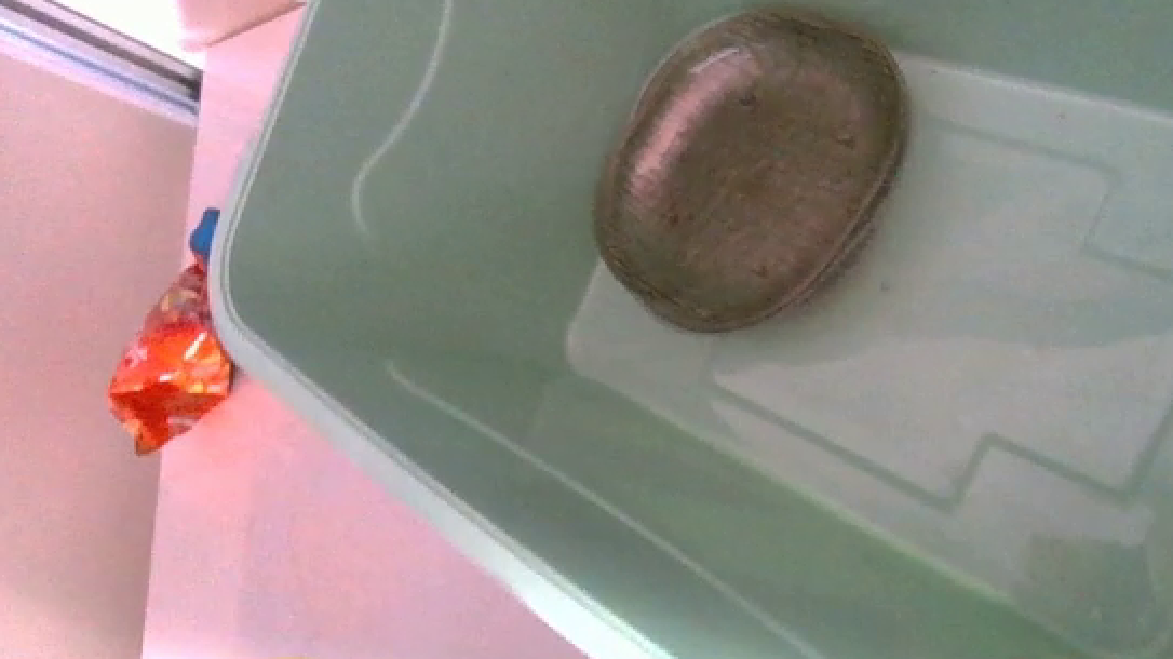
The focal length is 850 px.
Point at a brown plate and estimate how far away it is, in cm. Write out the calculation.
Position in the image: (750, 169)
Opposite edges: (677, 325), (826, 18)
Size in the image = √((826 − 677)² + (325 − 18)²) = 341 px
True size ≈ 15.2 cm
Distance = focal length × true size ÷ size in the image = 850 × 15.2 ÷ 341 = 37.9 cm
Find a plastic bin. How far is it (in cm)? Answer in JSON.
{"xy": [1048, 439], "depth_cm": 33.3}
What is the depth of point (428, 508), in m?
0.243
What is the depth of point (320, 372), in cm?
29.7
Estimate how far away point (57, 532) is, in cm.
65.9
